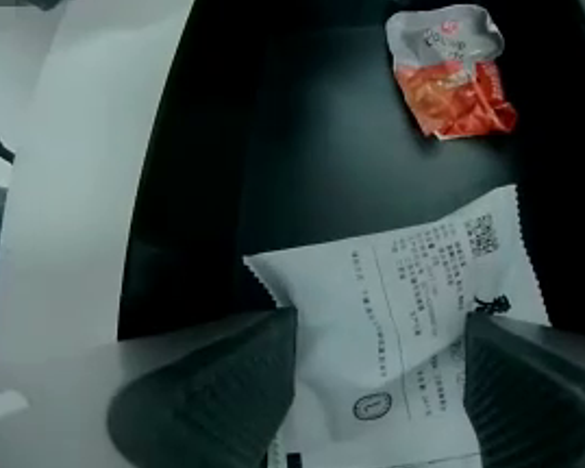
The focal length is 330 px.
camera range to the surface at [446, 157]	4.6 in
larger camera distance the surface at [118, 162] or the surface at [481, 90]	the surface at [118, 162]
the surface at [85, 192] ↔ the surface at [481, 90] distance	7.8 in
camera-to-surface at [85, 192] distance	6.8 in
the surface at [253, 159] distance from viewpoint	5.6 in
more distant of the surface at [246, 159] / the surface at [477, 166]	the surface at [246, 159]
